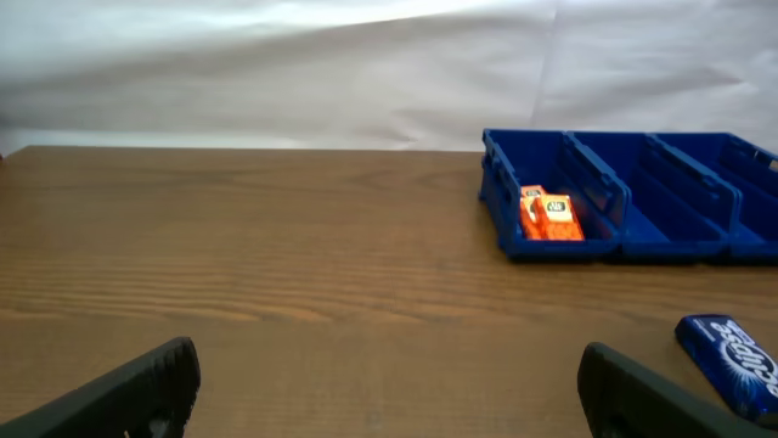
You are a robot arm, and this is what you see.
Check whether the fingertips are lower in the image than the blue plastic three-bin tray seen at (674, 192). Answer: Yes.
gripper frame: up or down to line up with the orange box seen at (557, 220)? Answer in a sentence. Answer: In the gripper frame, pointing straight at the orange box seen at (557, 220) requires the gripper to move down.
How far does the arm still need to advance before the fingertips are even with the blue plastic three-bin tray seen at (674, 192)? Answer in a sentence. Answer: The along-axis distance from the fingertips to the blue plastic three-bin tray seen at (674, 192) works out to 33.0 centimetres.
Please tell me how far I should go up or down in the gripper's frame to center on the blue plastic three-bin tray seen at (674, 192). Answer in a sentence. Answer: In gripper coordinates, the vertical correction needed to align with the blue plastic three-bin tray seen at (674, 192) is 8.4 centimetres down.
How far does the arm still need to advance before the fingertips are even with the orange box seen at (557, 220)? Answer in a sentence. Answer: The along-axis distance from the fingertips to the orange box seen at (557, 220) works out to 28.1 centimetres.
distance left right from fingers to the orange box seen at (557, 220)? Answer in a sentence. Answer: Centering the tool tip on the orange box seen at (557, 220) calls for a sideways translation of 15.4 centimetres to the right.
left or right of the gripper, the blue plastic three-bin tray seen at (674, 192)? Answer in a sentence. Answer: The blue plastic three-bin tray seen at (674, 192) is positioned to the gripper's right.
